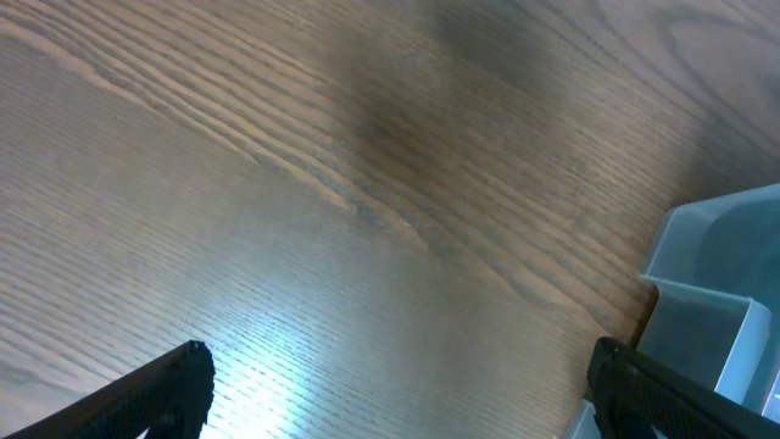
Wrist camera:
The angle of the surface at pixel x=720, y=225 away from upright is 5 deg.
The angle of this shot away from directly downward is 6 deg.
